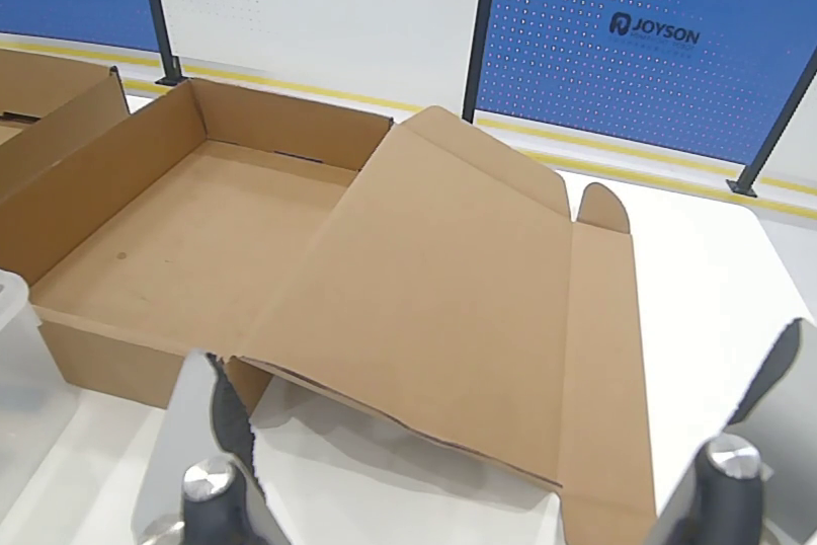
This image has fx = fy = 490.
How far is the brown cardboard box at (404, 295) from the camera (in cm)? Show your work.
Real span ~ 48.0 cm
Edge pixels: (42, 172), (642, 377)
Span in the image = sqrt((642 - 42)**2 + (377 - 172)**2) = 634 px
Distance = focal length * real span / span in the image = 490 * 48.0 / 634 = 37.1 cm
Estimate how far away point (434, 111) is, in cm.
48.8
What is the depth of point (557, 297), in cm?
41.2
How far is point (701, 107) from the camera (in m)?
2.29
